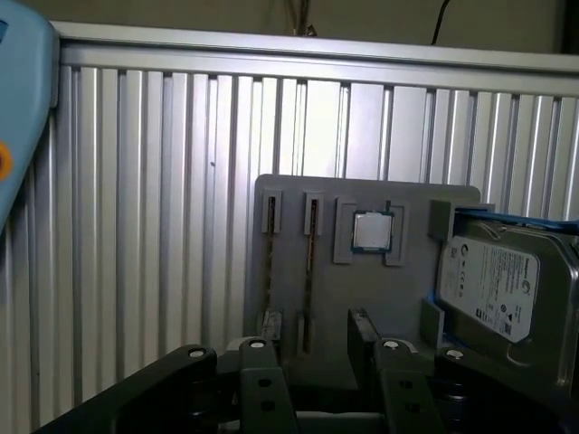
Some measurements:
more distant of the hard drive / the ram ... The ram
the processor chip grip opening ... 3.3 cm
